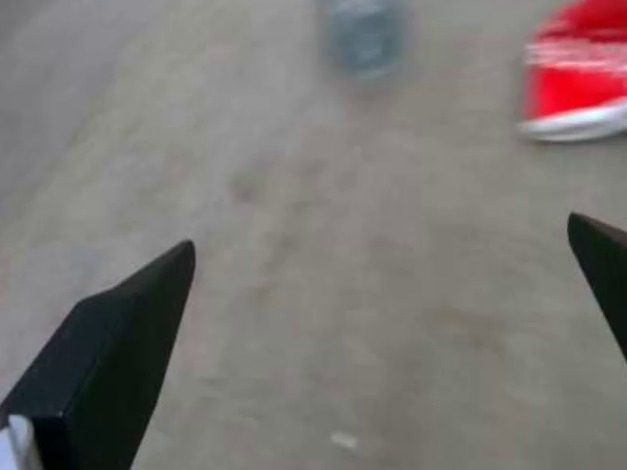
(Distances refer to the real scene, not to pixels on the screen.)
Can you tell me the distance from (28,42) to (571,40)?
469mm

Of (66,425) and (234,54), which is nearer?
(66,425)

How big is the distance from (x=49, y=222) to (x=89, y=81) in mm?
111

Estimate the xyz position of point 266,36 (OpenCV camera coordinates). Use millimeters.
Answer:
(-39, -125, 392)

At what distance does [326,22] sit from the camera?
1.268 feet

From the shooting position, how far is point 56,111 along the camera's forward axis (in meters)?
0.40

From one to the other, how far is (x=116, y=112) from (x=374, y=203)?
22.2 centimetres

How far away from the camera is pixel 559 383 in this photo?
0.771 feet

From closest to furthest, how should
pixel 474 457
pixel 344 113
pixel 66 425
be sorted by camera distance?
pixel 66 425 → pixel 474 457 → pixel 344 113

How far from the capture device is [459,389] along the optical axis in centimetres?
24.4

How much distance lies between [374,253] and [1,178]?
0.29 meters

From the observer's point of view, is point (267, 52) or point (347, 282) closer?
point (347, 282)

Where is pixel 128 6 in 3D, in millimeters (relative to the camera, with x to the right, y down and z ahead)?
(-175, -163, 448)

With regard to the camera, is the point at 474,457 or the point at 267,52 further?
the point at 267,52

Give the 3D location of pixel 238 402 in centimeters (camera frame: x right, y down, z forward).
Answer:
(-4.0, 6.8, 26.5)

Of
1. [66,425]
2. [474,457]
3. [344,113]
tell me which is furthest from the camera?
[344,113]

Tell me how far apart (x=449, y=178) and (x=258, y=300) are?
0.437 ft

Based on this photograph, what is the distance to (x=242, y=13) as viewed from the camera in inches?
16.18

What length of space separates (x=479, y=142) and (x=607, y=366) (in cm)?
12.7

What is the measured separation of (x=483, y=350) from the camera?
9.83 inches

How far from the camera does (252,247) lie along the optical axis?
1.002ft

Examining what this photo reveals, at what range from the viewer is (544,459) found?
0.22 metres

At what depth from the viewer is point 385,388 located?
9.93 inches
